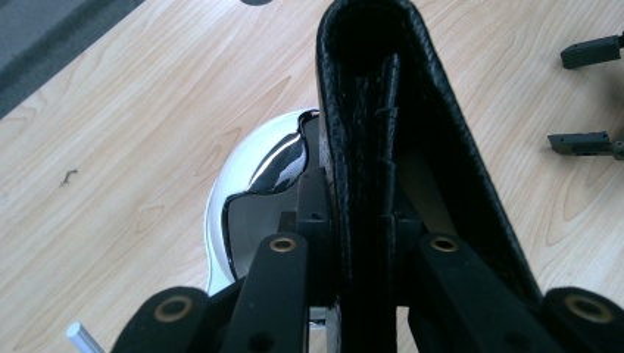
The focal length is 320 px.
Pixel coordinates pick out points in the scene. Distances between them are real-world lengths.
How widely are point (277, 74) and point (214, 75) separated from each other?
63 mm

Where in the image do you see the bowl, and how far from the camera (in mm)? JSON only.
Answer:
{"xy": [243, 177], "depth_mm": 164}

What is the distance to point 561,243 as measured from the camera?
265 millimetres

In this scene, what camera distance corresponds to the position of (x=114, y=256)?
26.8 cm

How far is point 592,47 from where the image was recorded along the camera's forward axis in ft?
0.934

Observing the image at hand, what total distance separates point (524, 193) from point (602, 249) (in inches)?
2.87

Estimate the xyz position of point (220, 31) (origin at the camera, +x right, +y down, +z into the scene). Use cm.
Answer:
(-9.4, -15.0, 32.9)

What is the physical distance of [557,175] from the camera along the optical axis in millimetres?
281

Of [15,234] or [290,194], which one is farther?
[15,234]

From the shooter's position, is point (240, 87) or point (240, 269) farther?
point (240, 87)

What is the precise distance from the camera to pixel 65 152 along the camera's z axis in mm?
294

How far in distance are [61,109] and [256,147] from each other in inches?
10.12

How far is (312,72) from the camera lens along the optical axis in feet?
1.027

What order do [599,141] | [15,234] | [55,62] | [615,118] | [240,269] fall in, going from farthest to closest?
[55,62] → [615,118] → [15,234] → [599,141] → [240,269]

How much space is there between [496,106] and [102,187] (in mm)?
372

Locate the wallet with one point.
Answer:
(381,147)

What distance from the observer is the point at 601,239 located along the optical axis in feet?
0.868

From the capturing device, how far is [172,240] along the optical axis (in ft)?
0.888

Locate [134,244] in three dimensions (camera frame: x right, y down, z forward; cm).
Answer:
(-15.0, 5.9, 27.0)
